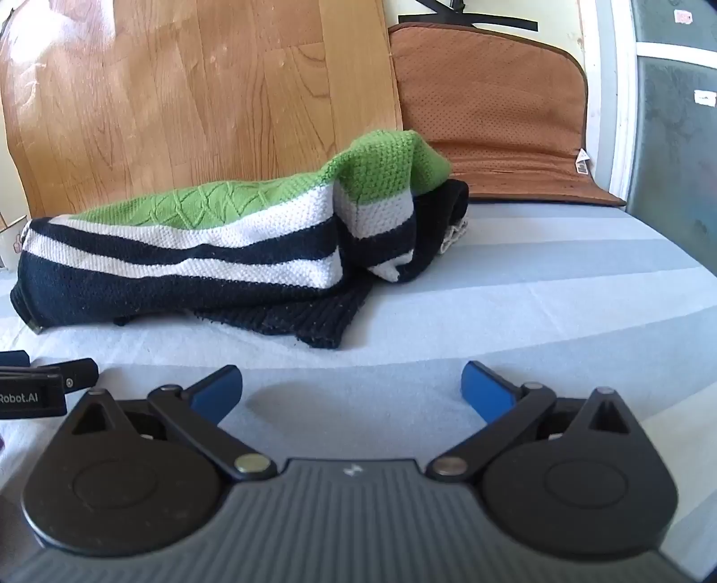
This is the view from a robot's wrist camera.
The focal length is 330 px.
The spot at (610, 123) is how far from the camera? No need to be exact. Relative to the camera, the spot at (610, 123) sits at a depth of 0.38 m.
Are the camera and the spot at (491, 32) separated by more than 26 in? no
